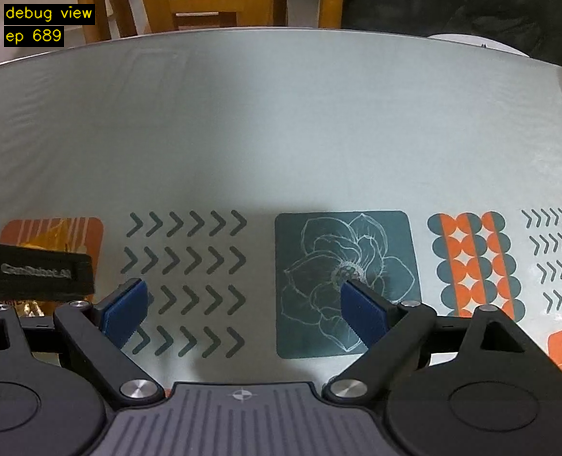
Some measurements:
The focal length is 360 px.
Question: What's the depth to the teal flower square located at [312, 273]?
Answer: 238 mm.

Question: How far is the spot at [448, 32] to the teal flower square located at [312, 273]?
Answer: 425 mm.

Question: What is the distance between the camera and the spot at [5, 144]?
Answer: 272 mm.

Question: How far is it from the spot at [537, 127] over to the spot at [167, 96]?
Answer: 402 mm.

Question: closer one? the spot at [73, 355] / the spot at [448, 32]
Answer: The spot at [73, 355].

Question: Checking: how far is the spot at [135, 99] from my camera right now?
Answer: 300 mm.

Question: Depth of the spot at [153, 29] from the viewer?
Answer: 478 mm.

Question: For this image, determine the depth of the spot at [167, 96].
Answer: 303 mm.

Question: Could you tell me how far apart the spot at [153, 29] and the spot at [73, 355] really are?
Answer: 556 mm.

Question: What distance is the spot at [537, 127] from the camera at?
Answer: 320 mm.

